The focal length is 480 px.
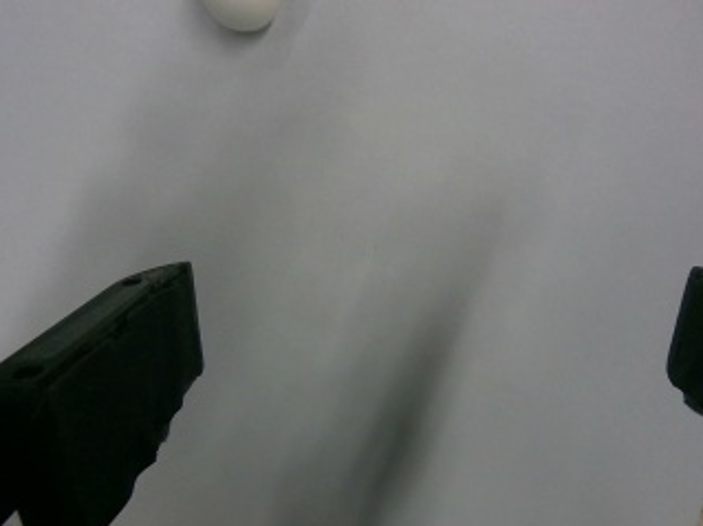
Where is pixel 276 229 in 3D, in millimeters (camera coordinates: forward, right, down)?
(166, -25, -11)

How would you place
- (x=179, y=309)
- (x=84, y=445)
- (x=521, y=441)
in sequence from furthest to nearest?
(x=521, y=441)
(x=179, y=309)
(x=84, y=445)

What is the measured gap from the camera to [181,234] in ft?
0.54

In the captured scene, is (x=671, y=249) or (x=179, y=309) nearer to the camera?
(x=179, y=309)

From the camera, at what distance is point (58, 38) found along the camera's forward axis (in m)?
0.17

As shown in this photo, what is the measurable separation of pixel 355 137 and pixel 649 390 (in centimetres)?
13.8

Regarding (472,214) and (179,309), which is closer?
(179,309)

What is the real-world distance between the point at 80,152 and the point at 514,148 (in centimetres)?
15.0

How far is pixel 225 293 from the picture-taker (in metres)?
0.16

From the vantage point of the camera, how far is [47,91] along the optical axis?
169 millimetres

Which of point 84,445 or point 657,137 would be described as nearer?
point 84,445

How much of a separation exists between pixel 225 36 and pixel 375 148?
0.07 metres

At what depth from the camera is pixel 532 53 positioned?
0.17 meters

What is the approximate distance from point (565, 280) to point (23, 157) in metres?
0.19

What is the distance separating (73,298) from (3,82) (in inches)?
3.01

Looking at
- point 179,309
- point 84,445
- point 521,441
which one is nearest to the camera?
point 84,445

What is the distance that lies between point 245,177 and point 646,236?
14.5 centimetres

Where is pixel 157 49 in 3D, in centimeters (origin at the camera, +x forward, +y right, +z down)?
(17.1, -6.7, -7.4)

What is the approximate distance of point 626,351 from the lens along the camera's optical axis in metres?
0.16

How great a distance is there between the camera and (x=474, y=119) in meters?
0.17

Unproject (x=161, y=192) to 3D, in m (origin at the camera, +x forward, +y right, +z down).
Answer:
(0.167, -0.063, -0.024)

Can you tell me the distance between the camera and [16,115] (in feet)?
0.55

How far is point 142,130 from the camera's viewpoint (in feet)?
0.55
